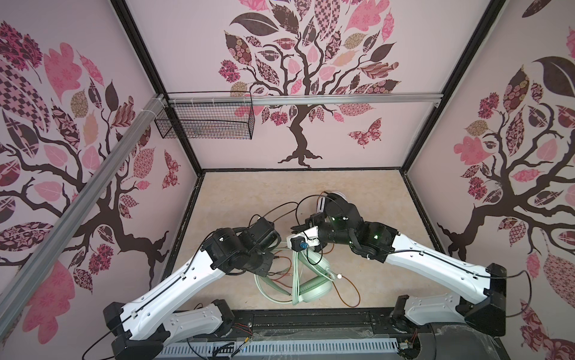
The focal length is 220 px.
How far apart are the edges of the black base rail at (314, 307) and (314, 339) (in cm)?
9.7
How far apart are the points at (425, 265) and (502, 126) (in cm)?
59.2
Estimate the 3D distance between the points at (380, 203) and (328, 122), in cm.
47.6
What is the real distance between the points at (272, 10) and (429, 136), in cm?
88.4
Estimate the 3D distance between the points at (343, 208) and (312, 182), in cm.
68.2
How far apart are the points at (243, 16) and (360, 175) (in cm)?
89.0
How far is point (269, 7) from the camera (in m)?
0.710
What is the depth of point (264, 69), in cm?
86.0
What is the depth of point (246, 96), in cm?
92.9
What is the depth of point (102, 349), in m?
0.370
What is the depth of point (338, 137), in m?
1.131
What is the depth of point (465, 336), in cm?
73.6
